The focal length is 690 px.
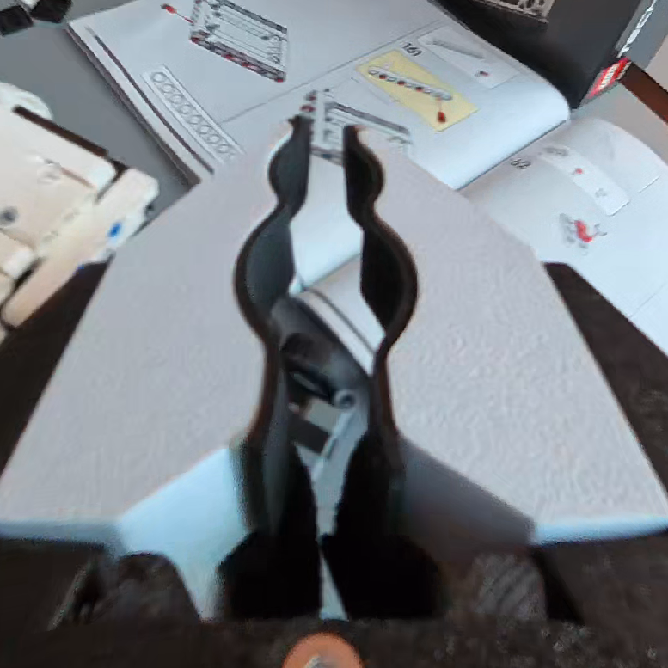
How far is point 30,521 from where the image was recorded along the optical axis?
2.70 inches

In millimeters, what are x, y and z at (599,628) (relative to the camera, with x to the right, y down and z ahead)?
(21, 23, 62)

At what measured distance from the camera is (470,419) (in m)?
0.077

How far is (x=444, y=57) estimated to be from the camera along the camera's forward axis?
331 millimetres

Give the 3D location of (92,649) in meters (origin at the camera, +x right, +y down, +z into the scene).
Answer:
(-0.018, 0.022, 0.057)

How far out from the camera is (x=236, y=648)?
57mm

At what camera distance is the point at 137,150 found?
306mm

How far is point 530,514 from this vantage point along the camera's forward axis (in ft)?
0.225

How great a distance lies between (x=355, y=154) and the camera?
0.121m

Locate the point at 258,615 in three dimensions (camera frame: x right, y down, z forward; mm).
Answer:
(-23, 83, 236)

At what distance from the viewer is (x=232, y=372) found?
8.1 cm

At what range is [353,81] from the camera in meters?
0.322
